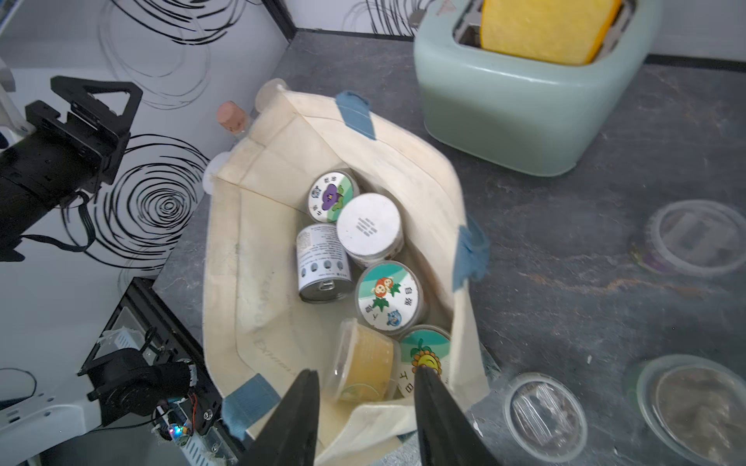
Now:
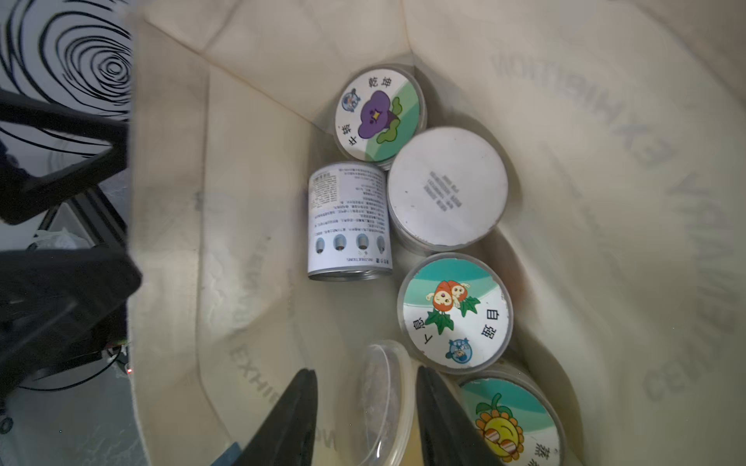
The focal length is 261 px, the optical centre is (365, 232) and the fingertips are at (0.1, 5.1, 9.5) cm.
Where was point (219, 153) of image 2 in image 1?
[245, 227]
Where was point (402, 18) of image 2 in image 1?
[330, 150]
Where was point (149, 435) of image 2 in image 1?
[214, 370]
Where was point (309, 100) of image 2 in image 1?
[292, 196]
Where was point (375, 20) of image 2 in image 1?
[317, 154]
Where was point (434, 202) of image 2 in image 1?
[362, 232]
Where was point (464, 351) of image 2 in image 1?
[396, 317]
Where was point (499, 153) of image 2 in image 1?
[392, 200]
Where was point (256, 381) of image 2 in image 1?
[270, 356]
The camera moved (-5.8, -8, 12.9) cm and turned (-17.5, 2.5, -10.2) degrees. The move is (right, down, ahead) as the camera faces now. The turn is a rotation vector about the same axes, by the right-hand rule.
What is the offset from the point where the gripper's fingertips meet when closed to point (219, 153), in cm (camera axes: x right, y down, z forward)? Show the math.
Match in image 1: (245, 227)
Lens distortion: small, but non-square pixels can throw off triangulation
Depth: about 15.7 cm
Right of the camera: about -8.8 cm
Down from the camera: about -4.4 cm
Offset = (right, down, depth) - fingertips = (-8.8, -4.4, 15.7) - (0.1, 5.1, 9.5) = (-8.9, -9.5, 6.2) cm
Would the fingertips close on that exact spot? no
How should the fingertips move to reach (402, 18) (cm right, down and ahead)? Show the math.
Match in image 1: (330, 150)
Lens distortion: small
Without the rotation = (330, 150) rotated by (17.5, -2.5, 10.2) degrees = (337, 42)
Shift in x = 337 - 402 = -65 px
Pixels from centre = 337 - 365 = -28 px
Depth = (focal length * move right - pixels from centre * move ahead) / shift = (261 * (-5.8) - (-28) * 12.9) / (-65) = (-1513.8 - (-361.2)) / (-65) = -1152.6 / (-65) = 17.7 cm
Right of the camera: about 2.5 cm
Down from the camera: about -13.6 cm
Offset = (right, down, depth) - fingertips = (2.5, -13.6, 17.7) - (0.1, 5.1, 9.5) = (2.4, -18.7, 8.2) cm
Would the fingertips close on that exact spot? no
